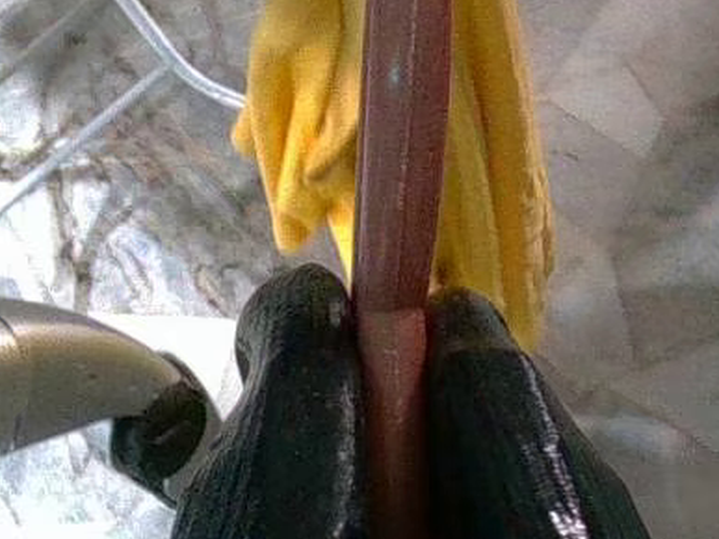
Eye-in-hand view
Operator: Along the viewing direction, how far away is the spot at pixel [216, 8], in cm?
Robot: 125
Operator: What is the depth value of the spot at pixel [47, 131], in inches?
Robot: 48
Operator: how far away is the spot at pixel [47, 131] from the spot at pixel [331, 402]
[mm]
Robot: 1273
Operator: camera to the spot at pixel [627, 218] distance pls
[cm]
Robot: 95
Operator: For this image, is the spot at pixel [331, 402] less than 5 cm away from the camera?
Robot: no
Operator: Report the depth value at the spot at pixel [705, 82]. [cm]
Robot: 101
